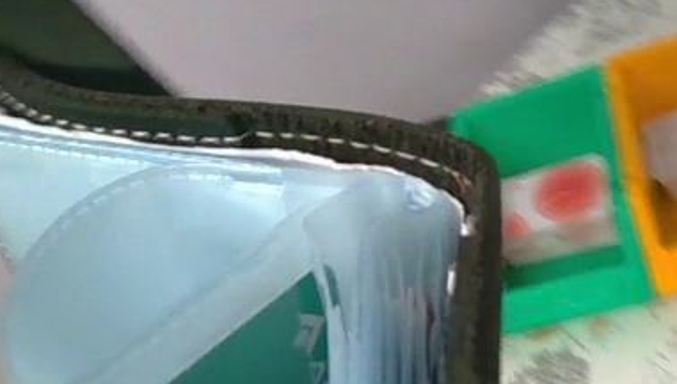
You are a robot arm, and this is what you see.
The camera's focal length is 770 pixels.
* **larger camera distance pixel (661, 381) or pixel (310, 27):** pixel (310, 27)
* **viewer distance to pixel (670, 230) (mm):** 505
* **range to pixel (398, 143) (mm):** 98
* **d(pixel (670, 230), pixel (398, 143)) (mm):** 465
